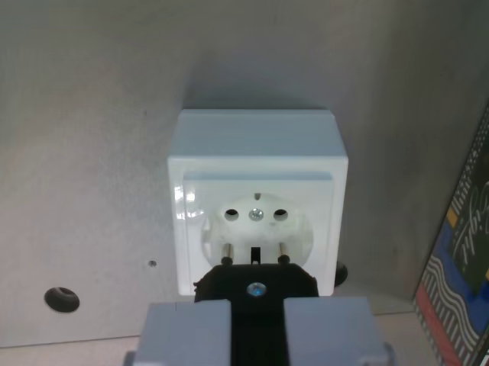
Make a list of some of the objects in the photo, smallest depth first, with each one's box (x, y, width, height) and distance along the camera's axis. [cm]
- white power socket: [168, 110, 180, 185]; 15.2 cm
- colorful patterned box: [415, 103, 74, 263]; 20.0 cm

